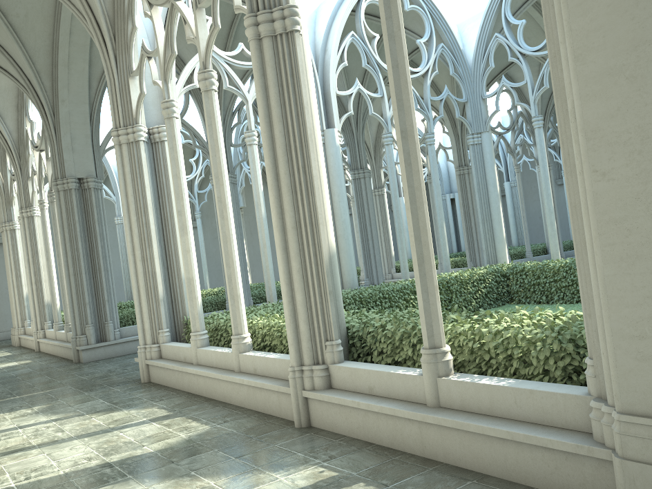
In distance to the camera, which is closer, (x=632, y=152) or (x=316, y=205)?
(x=632, y=152)

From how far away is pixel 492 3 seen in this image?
45.9 ft

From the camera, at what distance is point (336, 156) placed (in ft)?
39.1

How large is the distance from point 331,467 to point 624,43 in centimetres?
348

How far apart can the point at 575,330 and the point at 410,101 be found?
208 centimetres

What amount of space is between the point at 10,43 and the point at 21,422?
28.2 ft

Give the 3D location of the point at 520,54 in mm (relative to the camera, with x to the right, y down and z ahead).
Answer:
(4292, -4200, 13618)

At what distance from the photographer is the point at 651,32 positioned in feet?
9.77

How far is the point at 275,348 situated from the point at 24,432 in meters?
3.12

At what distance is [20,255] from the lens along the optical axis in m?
19.9

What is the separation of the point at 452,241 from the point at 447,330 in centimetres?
2785

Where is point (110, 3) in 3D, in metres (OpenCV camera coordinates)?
(-3.36, -3.76, 9.58)

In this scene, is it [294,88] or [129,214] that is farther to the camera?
[129,214]

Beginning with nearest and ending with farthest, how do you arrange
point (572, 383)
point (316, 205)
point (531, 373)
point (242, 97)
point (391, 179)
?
point (572, 383), point (531, 373), point (316, 205), point (242, 97), point (391, 179)

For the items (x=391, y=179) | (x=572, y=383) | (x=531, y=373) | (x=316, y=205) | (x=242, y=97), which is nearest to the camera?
(x=572, y=383)

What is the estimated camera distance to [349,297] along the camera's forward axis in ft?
35.4

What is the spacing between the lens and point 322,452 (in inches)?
200

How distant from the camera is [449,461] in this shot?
14.6 feet

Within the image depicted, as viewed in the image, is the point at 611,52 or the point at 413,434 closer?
the point at 611,52

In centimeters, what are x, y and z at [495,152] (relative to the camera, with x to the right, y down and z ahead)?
(619, -334, 2246)

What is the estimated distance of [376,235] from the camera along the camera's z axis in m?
18.5

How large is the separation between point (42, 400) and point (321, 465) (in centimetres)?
617

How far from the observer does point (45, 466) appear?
5.70 metres
